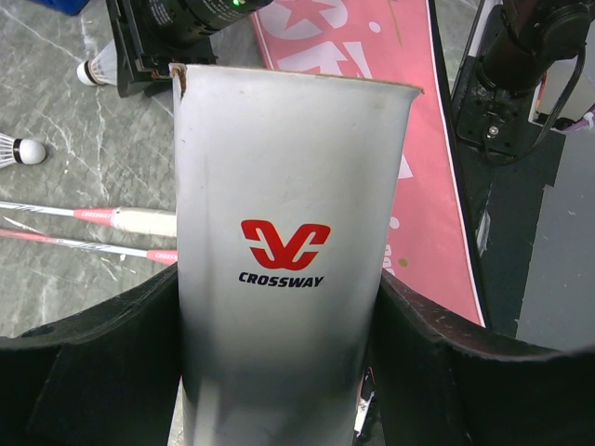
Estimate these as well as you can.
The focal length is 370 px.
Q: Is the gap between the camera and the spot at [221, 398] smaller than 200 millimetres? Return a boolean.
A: true
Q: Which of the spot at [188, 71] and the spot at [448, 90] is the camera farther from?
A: the spot at [448, 90]
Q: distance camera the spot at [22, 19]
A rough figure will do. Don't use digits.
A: four hundred fifty-four millimetres
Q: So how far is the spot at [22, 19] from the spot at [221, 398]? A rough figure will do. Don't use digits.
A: five hundred sixty-eight millimetres
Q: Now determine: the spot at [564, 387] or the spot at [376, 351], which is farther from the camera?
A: the spot at [376, 351]
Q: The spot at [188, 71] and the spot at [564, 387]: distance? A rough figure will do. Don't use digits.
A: eighty-two millimetres
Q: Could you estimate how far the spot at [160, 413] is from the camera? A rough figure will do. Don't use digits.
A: one hundred two millimetres
